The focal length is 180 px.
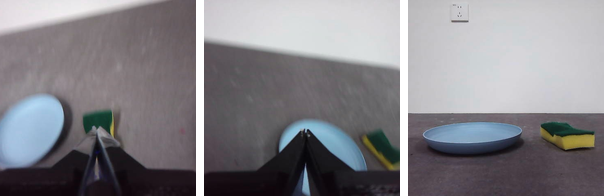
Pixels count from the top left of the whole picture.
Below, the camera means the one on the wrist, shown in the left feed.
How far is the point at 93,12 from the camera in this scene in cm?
74.5

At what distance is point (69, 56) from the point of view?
2.009 ft

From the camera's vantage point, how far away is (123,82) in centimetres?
47.1

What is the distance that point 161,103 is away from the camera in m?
0.40

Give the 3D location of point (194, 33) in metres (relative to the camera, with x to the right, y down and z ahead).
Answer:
(0.253, -0.170, 0.488)

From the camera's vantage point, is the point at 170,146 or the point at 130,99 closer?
the point at 170,146

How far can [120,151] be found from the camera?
0.10m

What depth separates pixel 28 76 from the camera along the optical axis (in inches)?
24.47

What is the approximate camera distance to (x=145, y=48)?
51.6 centimetres

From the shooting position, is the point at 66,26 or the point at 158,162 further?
the point at 66,26

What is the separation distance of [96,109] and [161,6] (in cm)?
42.2

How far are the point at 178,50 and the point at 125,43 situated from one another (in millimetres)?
154

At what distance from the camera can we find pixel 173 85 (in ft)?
1.37

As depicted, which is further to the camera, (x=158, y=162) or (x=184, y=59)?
(x=184, y=59)

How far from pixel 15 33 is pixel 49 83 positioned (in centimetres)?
48.1

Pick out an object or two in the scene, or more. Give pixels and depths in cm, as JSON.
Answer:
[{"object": "plate", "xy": [27, 129], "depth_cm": 47.9}, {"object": "sponge", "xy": [98, 121], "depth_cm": 38.6}]

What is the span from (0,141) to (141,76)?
399mm

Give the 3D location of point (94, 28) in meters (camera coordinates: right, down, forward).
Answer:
(-0.014, -0.251, 0.667)
